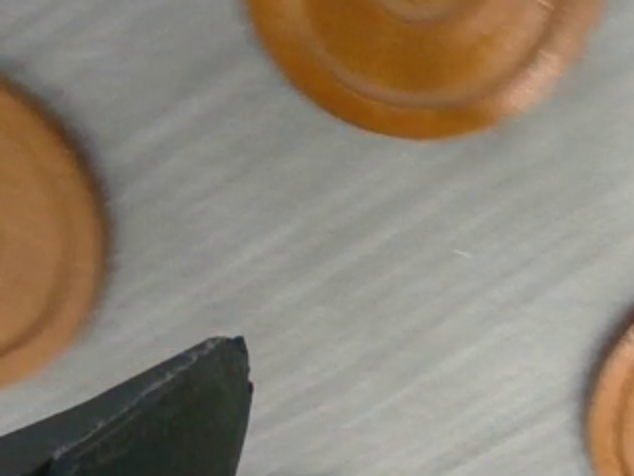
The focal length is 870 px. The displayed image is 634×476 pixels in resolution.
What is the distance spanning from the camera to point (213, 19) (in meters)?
0.28

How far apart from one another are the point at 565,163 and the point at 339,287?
0.281 ft

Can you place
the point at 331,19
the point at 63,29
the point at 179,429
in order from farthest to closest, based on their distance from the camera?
1. the point at 63,29
2. the point at 331,19
3. the point at 179,429

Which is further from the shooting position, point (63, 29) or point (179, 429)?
point (63, 29)

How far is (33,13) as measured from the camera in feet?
0.95

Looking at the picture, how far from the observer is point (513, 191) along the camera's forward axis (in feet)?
0.91

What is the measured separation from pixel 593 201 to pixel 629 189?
12 mm

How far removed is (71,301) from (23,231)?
26mm

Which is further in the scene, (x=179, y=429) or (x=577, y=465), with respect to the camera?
(x=577, y=465)

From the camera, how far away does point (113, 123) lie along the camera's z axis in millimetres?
293

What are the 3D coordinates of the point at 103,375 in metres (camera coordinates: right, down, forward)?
(-0.070, 0.047, 0.317)

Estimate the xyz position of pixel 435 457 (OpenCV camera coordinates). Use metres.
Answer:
(0.042, 0.078, 0.305)

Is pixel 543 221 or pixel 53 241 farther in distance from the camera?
pixel 53 241

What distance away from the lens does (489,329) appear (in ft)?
0.95

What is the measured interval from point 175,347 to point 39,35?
4.22 inches

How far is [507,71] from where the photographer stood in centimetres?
25.9

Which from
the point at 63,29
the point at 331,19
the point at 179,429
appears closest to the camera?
the point at 179,429

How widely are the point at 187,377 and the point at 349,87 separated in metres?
0.15

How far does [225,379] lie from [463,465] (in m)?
0.18

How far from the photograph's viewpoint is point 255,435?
1.028 feet

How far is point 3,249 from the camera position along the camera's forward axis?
301 millimetres

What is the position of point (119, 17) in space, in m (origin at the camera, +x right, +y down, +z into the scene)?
(-0.058, -0.067, 0.284)

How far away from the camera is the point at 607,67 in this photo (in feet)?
0.86
